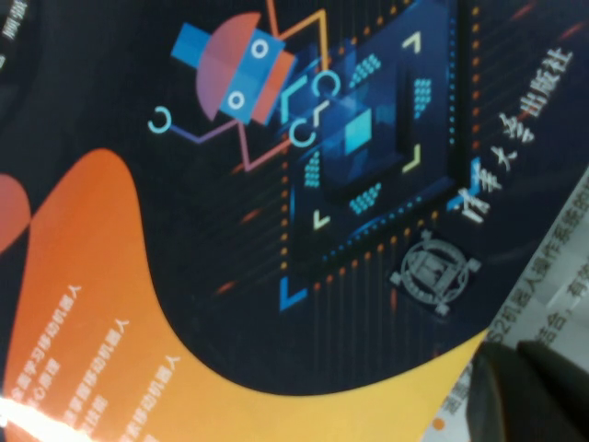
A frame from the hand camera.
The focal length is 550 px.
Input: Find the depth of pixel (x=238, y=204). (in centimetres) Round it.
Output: Maybe 16 centimetres.
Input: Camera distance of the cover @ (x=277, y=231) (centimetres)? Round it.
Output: 15 centimetres, roughly.
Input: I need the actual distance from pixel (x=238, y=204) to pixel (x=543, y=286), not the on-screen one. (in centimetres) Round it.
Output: Roughly 8 centimetres in a straight line.
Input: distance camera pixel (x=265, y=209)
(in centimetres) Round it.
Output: About 15 centimetres from the camera.
